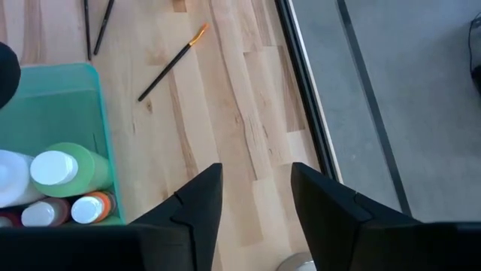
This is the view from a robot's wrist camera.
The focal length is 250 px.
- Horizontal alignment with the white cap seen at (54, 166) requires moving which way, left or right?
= left
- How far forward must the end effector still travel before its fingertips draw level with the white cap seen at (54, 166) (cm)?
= 7.7
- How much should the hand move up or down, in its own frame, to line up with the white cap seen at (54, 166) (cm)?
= down 3.8
